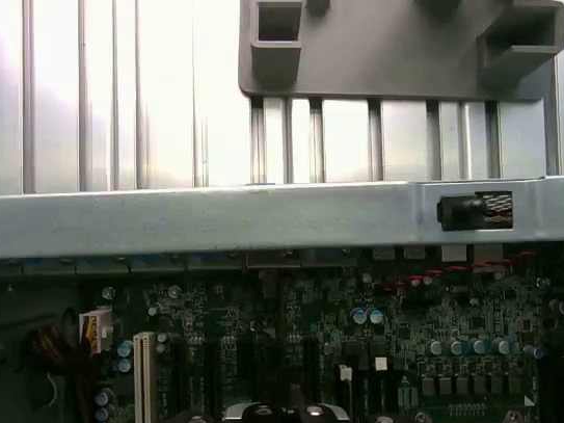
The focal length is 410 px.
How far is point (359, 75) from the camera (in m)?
0.272
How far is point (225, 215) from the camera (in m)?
0.106
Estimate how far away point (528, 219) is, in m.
0.104
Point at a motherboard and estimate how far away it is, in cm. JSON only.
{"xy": [411, 333], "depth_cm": 25.2}
